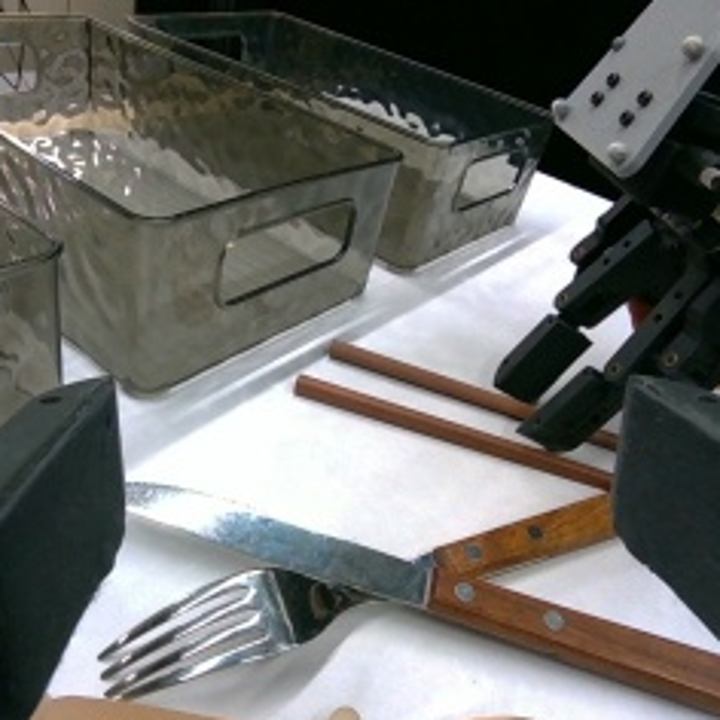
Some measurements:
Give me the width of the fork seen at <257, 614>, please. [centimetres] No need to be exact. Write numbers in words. Two centimetres
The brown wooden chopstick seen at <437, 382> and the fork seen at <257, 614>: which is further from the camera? The brown wooden chopstick
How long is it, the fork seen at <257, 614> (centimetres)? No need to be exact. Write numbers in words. Seven centimetres
